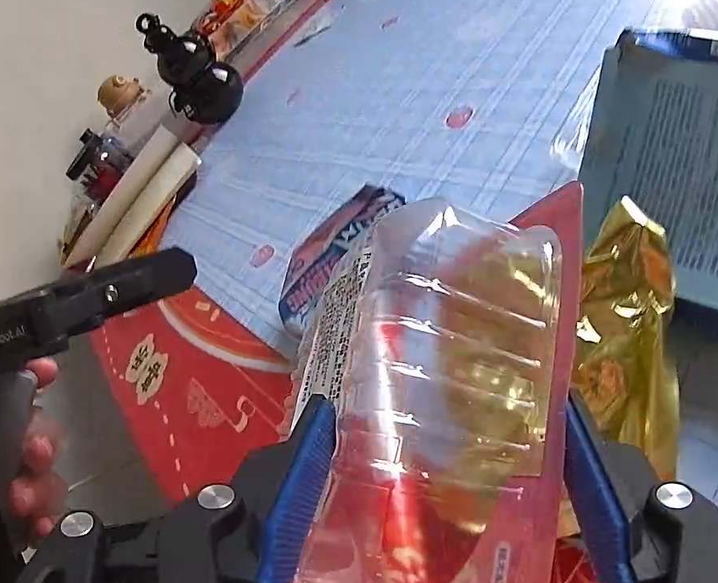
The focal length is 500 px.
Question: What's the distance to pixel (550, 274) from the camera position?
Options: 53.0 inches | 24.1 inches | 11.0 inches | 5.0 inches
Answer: 5.0 inches

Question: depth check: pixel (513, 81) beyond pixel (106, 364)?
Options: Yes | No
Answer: No

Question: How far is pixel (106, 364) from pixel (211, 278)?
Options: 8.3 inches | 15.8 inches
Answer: 8.3 inches

